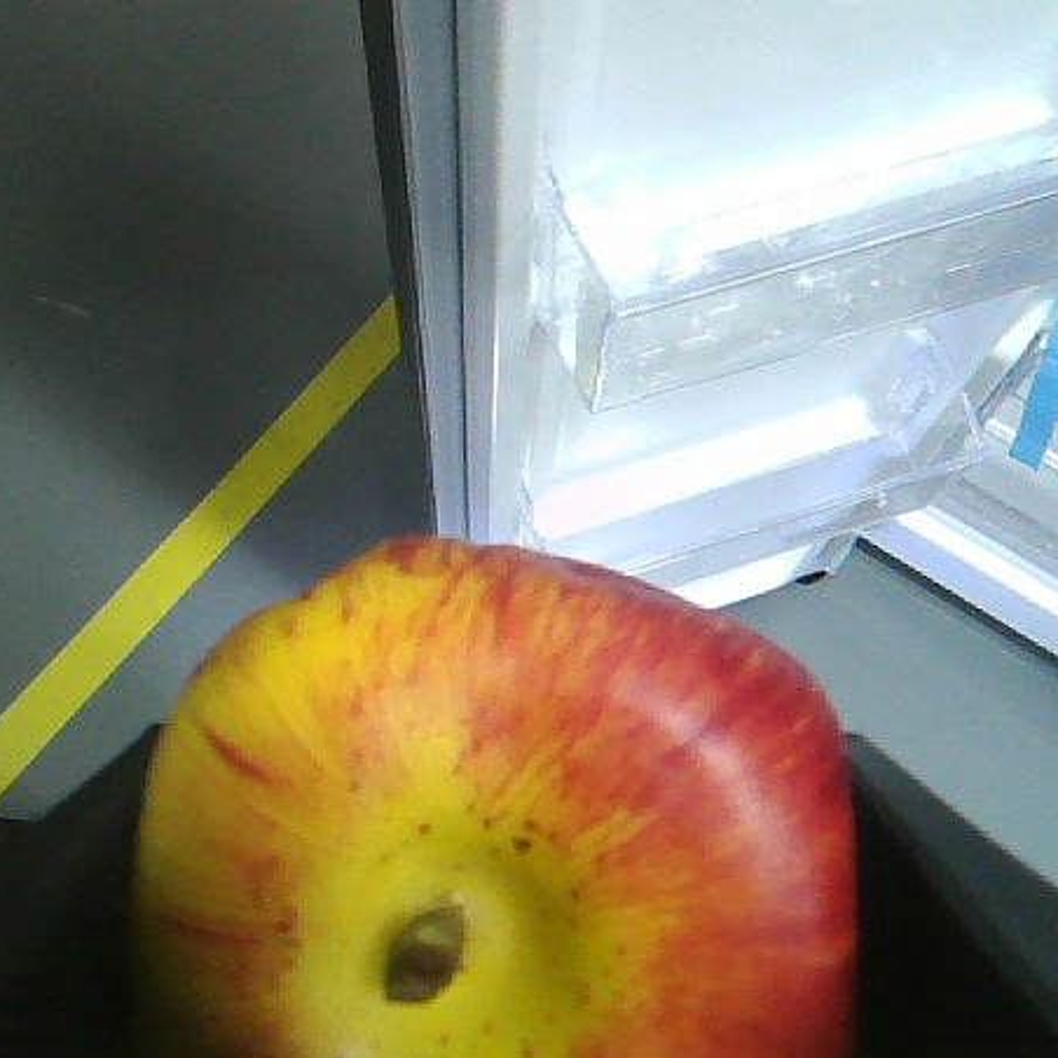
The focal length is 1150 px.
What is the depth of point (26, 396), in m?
1.257
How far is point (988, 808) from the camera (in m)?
1.090
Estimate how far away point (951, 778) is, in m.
1.100
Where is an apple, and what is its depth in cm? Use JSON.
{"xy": [497, 836], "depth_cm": 9.5}
